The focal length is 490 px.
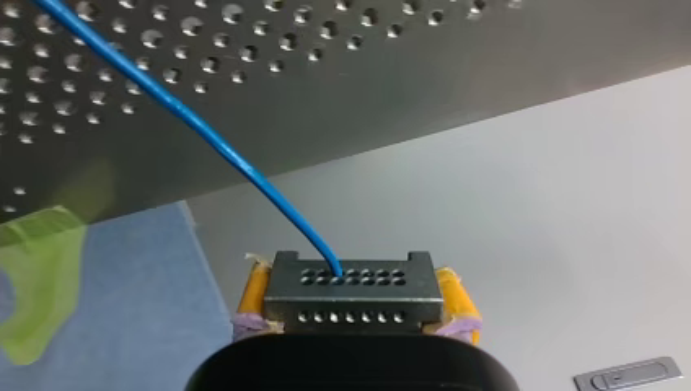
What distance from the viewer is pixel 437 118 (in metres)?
0.276

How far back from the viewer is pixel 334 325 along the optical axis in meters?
0.126

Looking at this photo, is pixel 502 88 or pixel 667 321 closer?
pixel 502 88

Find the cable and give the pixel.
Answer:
[207,131]

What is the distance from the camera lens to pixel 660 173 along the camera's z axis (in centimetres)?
63.5

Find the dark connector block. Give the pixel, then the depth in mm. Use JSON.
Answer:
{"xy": [351, 276], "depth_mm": 134}

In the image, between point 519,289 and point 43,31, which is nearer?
point 43,31

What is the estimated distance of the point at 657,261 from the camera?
646 millimetres

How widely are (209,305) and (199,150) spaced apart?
0.267 metres

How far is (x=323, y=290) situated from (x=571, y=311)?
24.17 inches

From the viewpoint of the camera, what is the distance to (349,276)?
5.25 inches

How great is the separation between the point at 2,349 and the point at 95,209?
9.1 centimetres

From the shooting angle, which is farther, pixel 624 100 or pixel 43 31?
pixel 624 100

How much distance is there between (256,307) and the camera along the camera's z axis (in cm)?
12.7

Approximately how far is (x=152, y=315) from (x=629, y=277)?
59.2 cm

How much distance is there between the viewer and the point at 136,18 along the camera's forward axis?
0.224 meters

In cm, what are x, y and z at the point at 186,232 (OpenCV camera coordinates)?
(-15.7, 2.2, 47.9)

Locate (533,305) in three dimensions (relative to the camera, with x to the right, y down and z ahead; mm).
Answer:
(248, 128, 655)

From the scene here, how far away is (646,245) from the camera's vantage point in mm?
652
